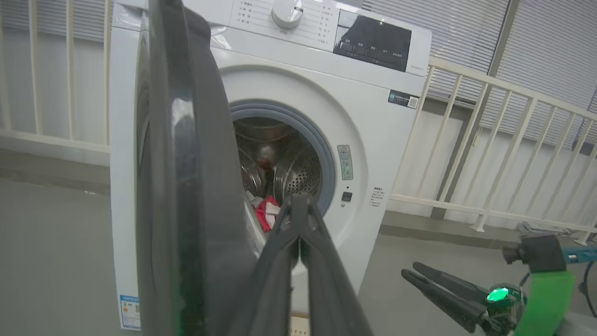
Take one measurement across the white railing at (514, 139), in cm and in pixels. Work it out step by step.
Real size ≈ 82.5 cm
Opposite edges: (490, 216), (530, 90)
Apparent size = √((530 - 490)² + (216 - 90)²) = 132 px
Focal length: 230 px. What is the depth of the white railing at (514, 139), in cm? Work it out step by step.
Depth = focal length · real size / apparent size = 230 · 82.5 / 132 = 143.8 cm
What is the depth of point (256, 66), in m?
0.427
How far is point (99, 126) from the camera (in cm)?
103.9
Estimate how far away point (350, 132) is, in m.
0.483
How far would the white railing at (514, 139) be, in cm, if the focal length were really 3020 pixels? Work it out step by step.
Depth = focal length · real size / apparent size = 3020 · 82.5 / 132 = 1887.5 cm
